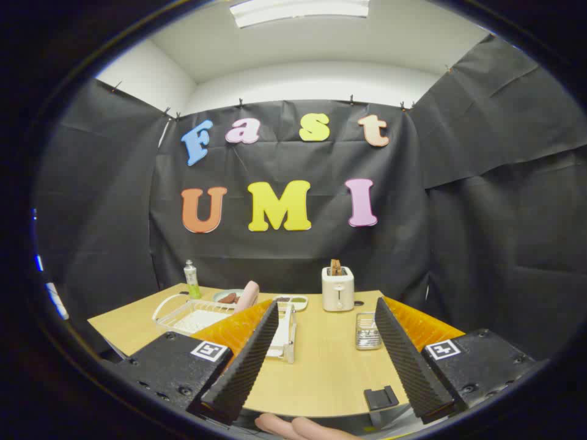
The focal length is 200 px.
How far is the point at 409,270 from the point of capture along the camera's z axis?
3.186ft

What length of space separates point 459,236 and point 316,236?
0.765m

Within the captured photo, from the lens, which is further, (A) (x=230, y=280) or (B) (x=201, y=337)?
(A) (x=230, y=280)

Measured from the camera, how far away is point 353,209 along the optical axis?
105.5 centimetres

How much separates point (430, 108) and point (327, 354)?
58.61 inches

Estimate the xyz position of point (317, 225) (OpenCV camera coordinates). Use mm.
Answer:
(130, 32, 1065)

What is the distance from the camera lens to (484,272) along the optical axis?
50.0cm

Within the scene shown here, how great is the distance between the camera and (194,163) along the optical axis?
1144mm

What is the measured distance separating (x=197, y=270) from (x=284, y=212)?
2.226 feet

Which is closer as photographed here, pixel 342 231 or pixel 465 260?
pixel 465 260

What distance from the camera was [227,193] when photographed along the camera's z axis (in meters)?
1.113

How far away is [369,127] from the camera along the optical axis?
1.091 meters

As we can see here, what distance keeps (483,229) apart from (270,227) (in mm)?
1071

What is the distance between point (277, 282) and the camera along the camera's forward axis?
1047 millimetres

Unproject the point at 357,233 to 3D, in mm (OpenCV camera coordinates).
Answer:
(349, 87, 1044)

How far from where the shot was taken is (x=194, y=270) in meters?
0.827

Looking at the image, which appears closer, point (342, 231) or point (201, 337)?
point (201, 337)

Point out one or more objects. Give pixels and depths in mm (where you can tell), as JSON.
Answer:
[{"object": "small basket", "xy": [367, 330], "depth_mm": 415}, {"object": "dish rack", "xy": [284, 333]}]
